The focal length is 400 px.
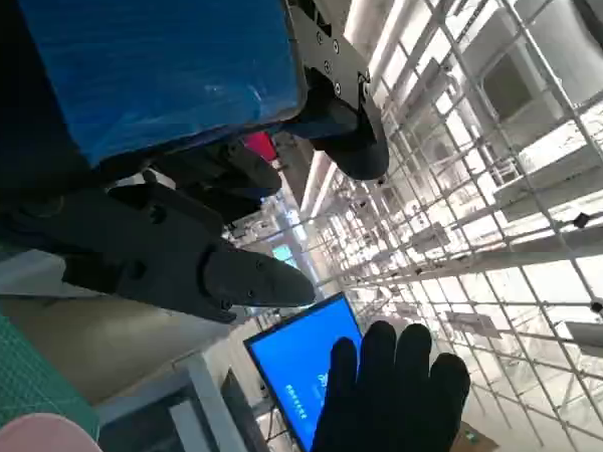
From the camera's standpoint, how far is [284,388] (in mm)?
1073

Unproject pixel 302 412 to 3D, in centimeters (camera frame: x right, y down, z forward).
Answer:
(0.2, 51.0, 107.8)

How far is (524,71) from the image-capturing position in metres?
2.649

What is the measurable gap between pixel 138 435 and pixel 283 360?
1.271 ft

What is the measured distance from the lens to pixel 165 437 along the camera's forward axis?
36.48 inches

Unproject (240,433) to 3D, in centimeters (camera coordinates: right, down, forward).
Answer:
(-15.4, 52.9, 100.5)

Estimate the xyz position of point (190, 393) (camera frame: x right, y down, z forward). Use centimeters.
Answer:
(-27.2, 41.0, 96.9)

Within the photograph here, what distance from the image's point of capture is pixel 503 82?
2.869 metres

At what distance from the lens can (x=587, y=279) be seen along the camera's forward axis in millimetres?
2942

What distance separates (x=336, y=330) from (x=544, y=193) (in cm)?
259.9

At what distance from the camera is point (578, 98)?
2.411 m

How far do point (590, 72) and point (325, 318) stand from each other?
7.723ft

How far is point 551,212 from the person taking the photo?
2.979m

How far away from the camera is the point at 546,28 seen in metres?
2.412

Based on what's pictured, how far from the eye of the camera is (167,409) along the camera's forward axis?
3.122 feet
